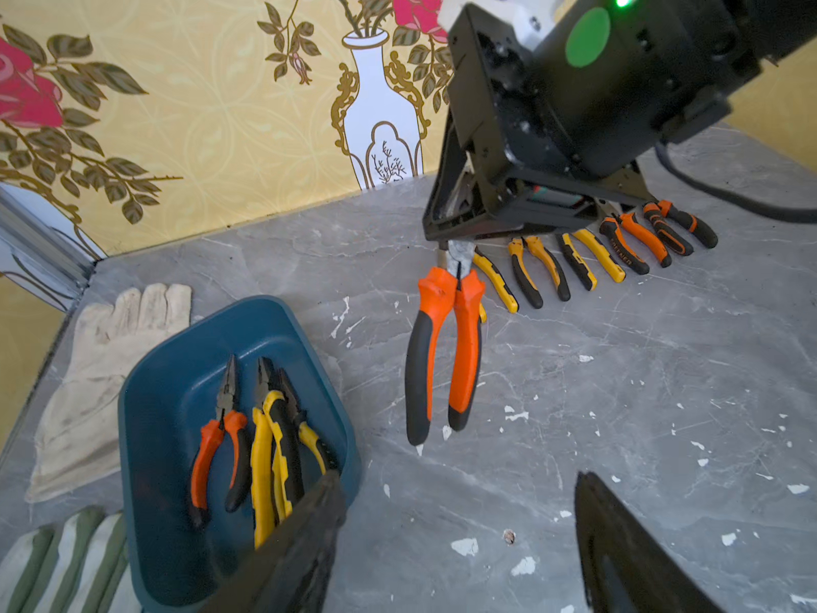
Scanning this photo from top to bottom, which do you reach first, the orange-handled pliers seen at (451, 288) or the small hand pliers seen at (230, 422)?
the orange-handled pliers

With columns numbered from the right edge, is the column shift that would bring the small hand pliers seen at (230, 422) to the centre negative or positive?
negative

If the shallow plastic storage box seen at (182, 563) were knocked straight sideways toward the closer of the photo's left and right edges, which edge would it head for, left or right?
left

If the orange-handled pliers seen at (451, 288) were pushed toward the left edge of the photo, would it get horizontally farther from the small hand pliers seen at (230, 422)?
no

